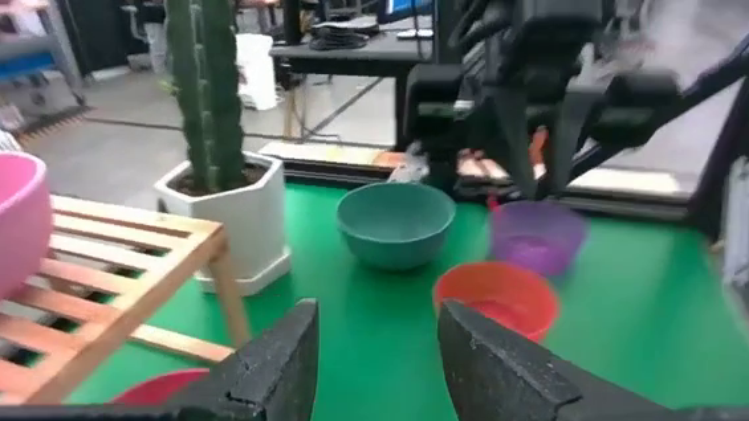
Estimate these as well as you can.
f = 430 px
**Question:** What is the separation between the fingertips and the red-orange bowl near (495, 298)? In cm, please. Just the number.
**Answer:** 42.3

